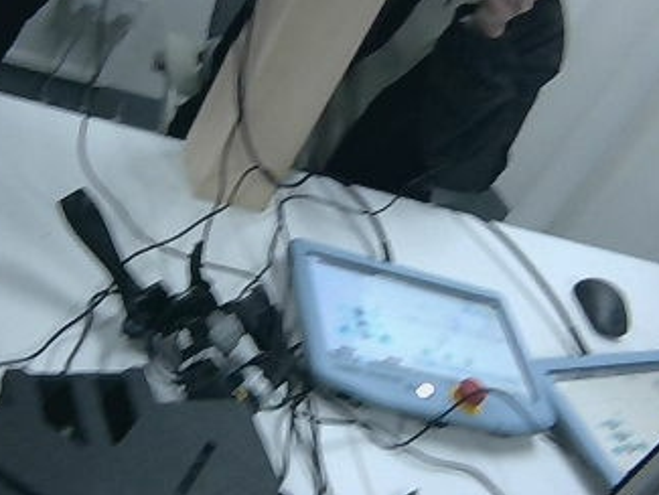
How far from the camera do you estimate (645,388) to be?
3.908 ft

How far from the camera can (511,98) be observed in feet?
4.26

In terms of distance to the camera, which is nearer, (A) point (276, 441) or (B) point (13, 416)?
(B) point (13, 416)

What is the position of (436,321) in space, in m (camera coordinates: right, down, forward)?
(0.123, 0.084, 1.081)

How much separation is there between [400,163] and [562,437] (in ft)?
1.58

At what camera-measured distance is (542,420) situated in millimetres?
1021

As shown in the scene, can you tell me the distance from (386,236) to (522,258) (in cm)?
25.2

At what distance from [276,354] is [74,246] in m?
0.23

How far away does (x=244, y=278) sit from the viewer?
1018mm

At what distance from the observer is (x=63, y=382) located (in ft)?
2.06

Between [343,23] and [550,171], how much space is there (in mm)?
1967

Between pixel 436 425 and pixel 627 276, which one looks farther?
pixel 627 276

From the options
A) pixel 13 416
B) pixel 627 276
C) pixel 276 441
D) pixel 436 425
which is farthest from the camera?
pixel 627 276

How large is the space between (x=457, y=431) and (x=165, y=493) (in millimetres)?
466

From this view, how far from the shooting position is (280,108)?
104.4cm

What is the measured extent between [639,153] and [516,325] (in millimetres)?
1688

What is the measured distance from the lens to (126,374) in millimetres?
658

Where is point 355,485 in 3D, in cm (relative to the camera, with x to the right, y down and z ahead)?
(2.4, 21.8, 86.9)

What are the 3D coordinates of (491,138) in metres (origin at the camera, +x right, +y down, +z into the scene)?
(0.232, -0.156, 1.349)

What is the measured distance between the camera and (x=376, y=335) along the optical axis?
1006 millimetres

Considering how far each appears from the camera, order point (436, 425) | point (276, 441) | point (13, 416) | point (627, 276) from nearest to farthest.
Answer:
1. point (13, 416)
2. point (276, 441)
3. point (436, 425)
4. point (627, 276)

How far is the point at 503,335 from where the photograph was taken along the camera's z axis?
1.12m

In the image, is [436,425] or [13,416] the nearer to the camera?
[13,416]
